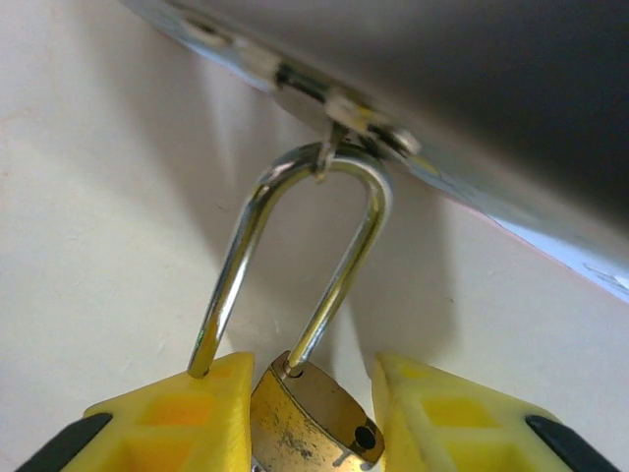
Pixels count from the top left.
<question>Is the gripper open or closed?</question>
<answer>The gripper is partly open, with its fingers on either side of the lock's body.</answer>
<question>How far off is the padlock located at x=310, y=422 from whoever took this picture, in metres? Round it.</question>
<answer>0.08</answer>
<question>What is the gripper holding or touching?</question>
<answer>A brass padlock's body.</answer>
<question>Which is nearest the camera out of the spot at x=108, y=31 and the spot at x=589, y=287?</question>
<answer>spot at x=589, y=287</answer>
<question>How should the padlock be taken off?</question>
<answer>Slide its open shackle out of the loop.</answer>
